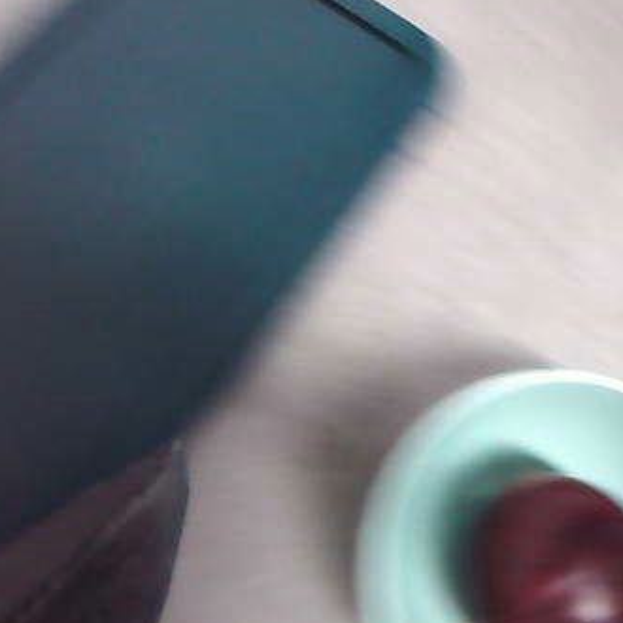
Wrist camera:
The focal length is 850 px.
Which half of the photo would a careless crop have to discard to lose the part of the teal bowl located at <591, 427>, left or right?
right
With the camera turning rightward, would whatever is at the centre of the current view leave the shot later or earlier than the glossy dark maroon plum?
earlier
Pushing it toward the image centre, which direction does the teal bowl located at <591, 427> go: left or right?
left
Would turning the camera left reduce the error in centring the glossy dark maroon plum?
no
